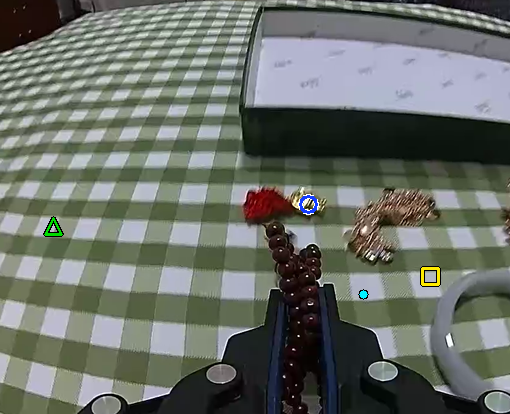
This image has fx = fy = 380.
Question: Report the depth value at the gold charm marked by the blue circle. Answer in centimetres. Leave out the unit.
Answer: 19.4

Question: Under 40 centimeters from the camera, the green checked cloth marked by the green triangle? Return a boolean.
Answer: true

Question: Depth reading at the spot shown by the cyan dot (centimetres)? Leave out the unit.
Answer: 15.9

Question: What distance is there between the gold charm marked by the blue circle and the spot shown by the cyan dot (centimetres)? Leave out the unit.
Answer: 5.7

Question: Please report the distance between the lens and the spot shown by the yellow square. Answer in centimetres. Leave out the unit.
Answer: 16.2

